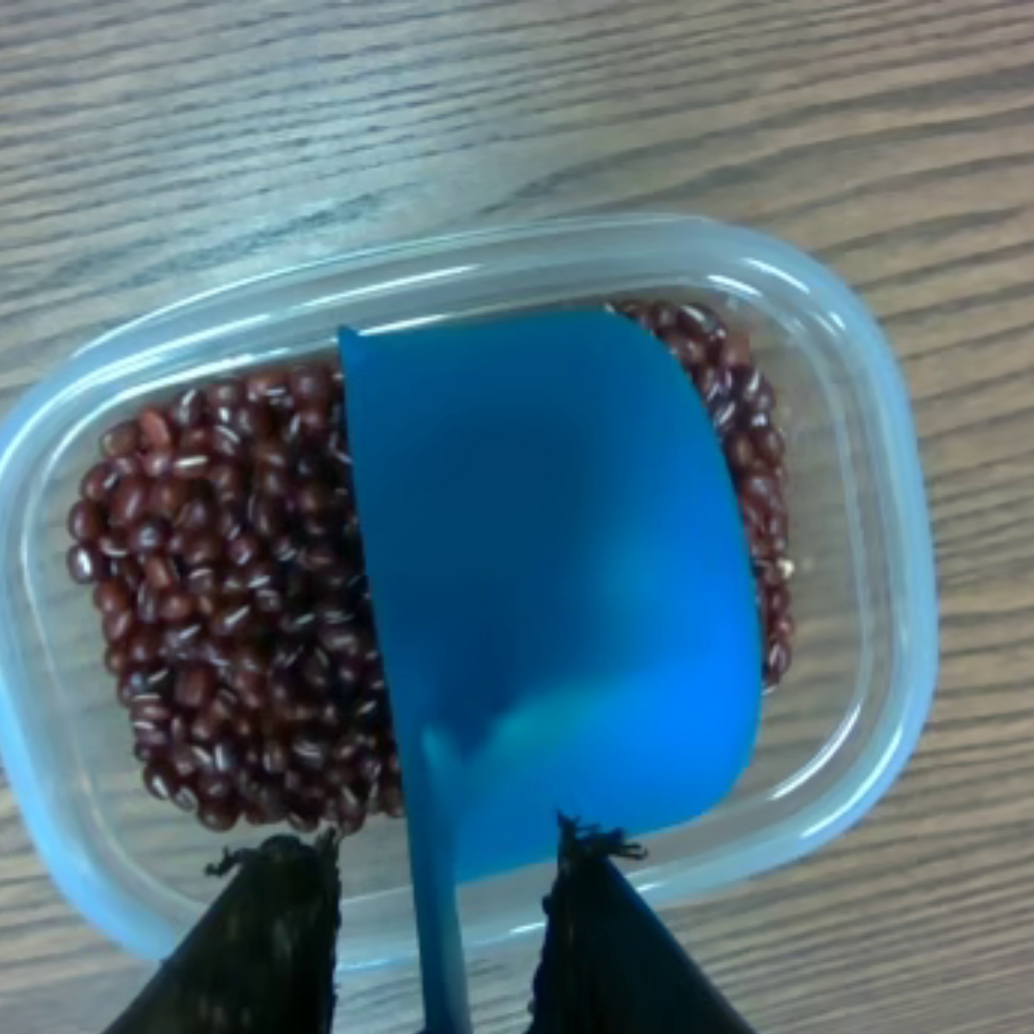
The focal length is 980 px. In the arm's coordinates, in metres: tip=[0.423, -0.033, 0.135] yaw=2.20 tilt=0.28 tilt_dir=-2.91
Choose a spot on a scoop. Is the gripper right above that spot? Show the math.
Scoop: at (543, 490)
Where the gripper would land: (392, 580)
Gap right in the picture ≈ 0.018 m
Gap up in the picture ≈ 0.034 m
Picture right, in the arm's axes = (cos(yaw), sin(yaw)) = (cos(2.20), sin(2.20)) = (-0.589, 0.808)
Picture up, in the arm's axes = (-sin(yaw), cos(yaw)) = (-0.808, -0.589)
Move = gap right × picture right + gap up × picture up = 0.018 × (-0.589, 0.808) + 0.034 × (-0.808, -0.589) = (-0.038, -0.005) m
Target = tip + move = (0.423, -0.033) + (-0.038, -0.005) = (0.385, -0.038) m
Length of the move = √((-0.038)² + (-0.005)²) = 0.038 m
Lined up (within 0.02 m)? 0.038 ≥ 0.02, so no
